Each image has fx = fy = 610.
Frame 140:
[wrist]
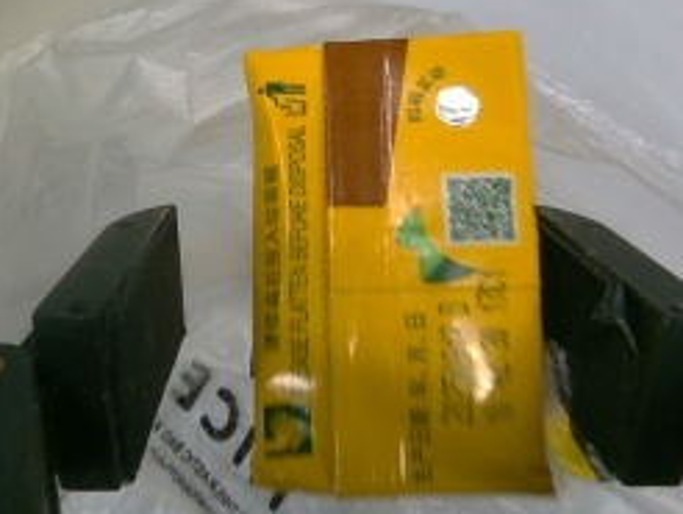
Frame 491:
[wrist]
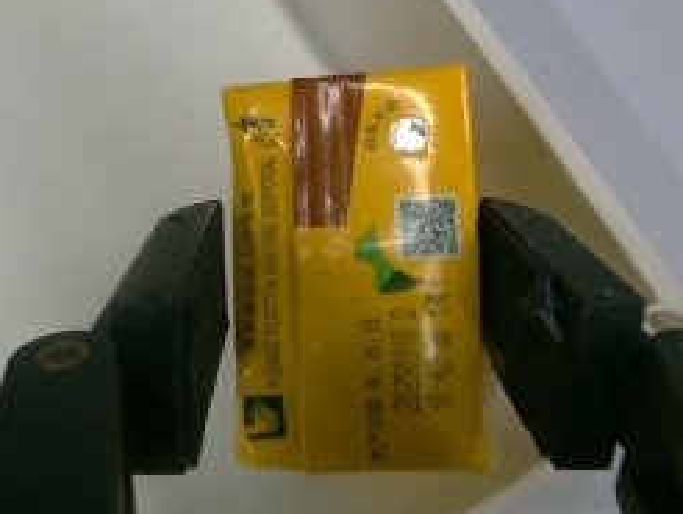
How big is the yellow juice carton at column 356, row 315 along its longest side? 6.6 centimeters
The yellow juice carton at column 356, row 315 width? 3.9 centimeters
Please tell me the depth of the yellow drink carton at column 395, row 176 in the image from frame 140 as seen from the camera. 8.1 centimeters
